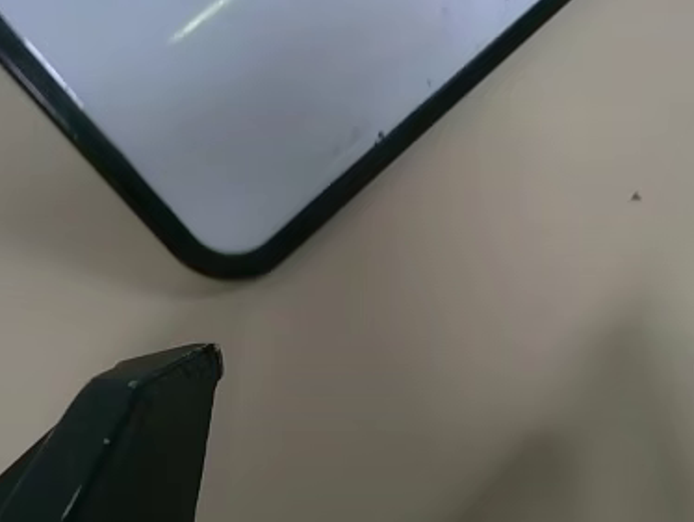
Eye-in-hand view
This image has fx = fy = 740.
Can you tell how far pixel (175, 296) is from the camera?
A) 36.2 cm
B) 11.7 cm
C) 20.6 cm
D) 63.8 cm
B

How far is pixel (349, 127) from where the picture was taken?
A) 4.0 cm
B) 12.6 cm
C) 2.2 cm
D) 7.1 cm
B

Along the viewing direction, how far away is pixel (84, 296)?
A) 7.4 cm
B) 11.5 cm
B

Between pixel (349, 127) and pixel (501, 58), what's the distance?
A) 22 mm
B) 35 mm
B

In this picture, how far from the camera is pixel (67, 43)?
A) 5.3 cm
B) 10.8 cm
B

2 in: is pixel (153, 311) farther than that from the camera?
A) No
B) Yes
B

